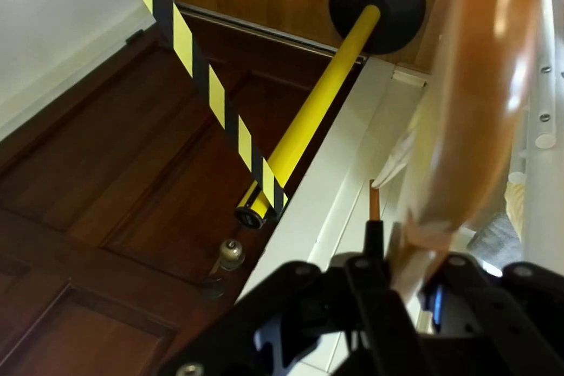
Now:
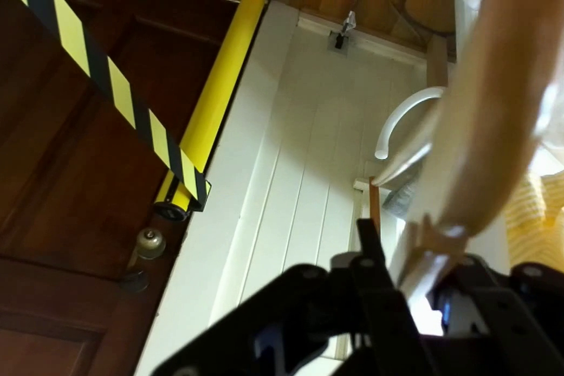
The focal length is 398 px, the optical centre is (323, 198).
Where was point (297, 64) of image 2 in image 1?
[388, 110]
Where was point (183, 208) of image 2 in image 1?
[261, 215]
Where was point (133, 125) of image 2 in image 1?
[222, 124]
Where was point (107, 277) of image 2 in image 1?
[190, 282]
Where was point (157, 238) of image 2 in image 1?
[237, 249]
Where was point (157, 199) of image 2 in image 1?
[239, 205]
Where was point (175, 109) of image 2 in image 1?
[272, 144]
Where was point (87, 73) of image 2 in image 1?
[191, 73]
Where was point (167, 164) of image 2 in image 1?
[249, 166]
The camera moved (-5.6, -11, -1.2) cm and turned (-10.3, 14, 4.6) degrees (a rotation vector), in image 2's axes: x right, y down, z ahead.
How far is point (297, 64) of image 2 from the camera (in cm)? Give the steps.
In image 1: (388, 110)
Lens distortion: small
Without the rotation = (388, 110) rotated by (10.3, -14, -4.6) degrees = (280, 30)
Shift in y = 30 - 64 = -34 px
Pixels from centre = 30 - 198 = -168 px
Depth = (focal length × move down - pixels from centre × move ahead) / shift = (398 × (-11) - (-168) × (-1.2)) / (-34) = (-4378 - 201.6) / (-34) = -4579.6 / (-34) = 134.7 cm
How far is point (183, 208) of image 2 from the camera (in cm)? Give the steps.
In image 1: (261, 215)
Lens distortion: small
Without the rotation = (261, 215) rotated by (10.3, -14, -4.6) degrees = (153, 151)
Shift in y = 151 - 208 = -57 px
Pixels from centre = 151 - 198 = -47 px
Depth = (focal length × move down - pixels from centre × move ahead) / shift = (398 × (-11) - (-47) × (-1.2)) / (-57) = (-4378 - 56.4) / (-57) = -4434.4 / (-57) = 77.8 cm
